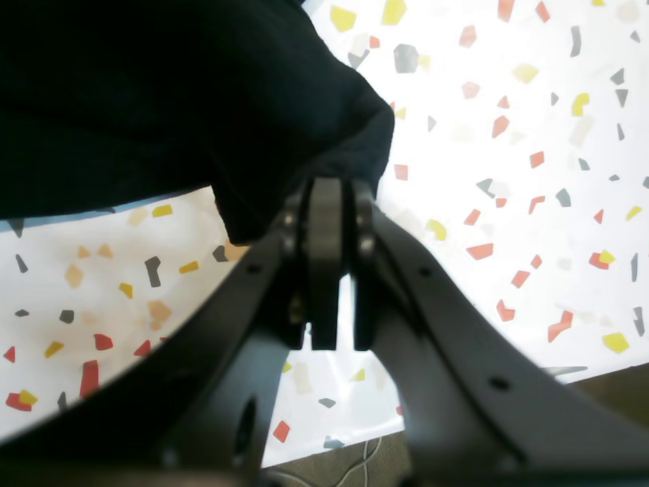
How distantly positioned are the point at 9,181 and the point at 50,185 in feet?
0.053

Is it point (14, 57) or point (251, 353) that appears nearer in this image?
point (251, 353)

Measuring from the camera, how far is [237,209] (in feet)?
0.584

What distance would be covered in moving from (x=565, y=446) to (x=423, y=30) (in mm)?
192

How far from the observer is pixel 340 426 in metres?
0.201

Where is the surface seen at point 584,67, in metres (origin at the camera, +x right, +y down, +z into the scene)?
(0.132, -0.089, 0.192)

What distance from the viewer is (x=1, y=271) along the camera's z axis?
18.7cm

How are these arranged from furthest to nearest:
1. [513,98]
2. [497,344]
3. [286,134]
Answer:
[513,98]
[286,134]
[497,344]

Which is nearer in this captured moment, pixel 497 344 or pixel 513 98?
pixel 497 344

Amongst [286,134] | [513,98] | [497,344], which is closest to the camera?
[497,344]

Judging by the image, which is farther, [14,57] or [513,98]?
[513,98]

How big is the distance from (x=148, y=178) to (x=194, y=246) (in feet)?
0.122

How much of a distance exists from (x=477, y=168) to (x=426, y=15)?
7.7cm

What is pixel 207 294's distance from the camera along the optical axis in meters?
0.193

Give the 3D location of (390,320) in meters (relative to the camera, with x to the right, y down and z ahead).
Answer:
(0.014, 0.017, 0.084)

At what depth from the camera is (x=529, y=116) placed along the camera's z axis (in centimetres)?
19.3

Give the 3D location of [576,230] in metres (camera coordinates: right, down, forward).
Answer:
(0.132, -0.007, 0.199)

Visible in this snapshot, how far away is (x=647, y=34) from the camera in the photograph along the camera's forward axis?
7.54 inches

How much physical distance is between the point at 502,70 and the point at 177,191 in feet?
0.552

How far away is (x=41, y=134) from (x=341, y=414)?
0.621ft

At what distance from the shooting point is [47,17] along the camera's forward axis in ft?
0.522

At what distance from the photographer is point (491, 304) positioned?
200 mm

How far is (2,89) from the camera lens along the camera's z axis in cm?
16.4
